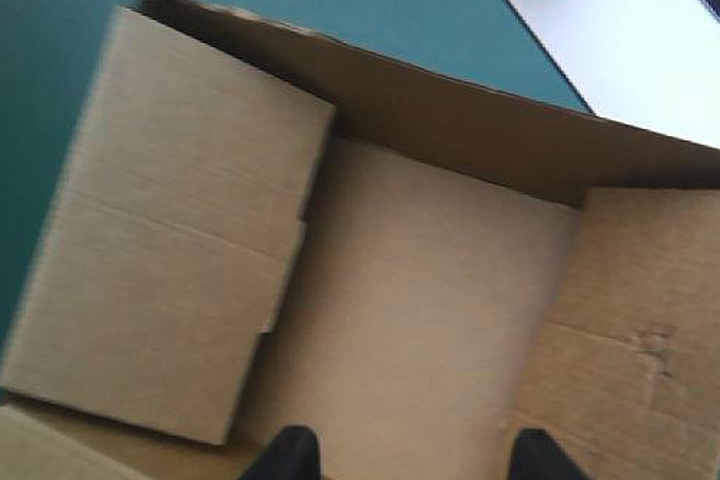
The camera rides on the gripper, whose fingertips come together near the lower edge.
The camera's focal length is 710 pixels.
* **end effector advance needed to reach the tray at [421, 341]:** 246 mm
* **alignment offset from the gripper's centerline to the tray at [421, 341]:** 7 mm right; 88 mm down
